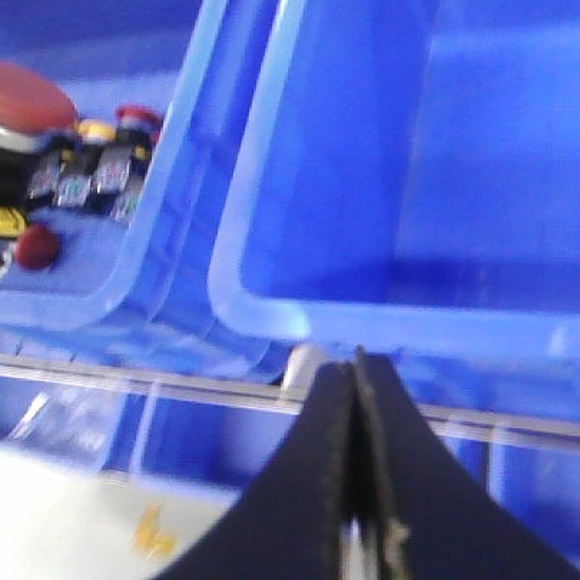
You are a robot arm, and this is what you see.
Distance from the fingertips to the blue crate near [533, 158]: 35.7 cm.
Distance from the fingertips to the red button near [10, 93]: 16.8 cm.
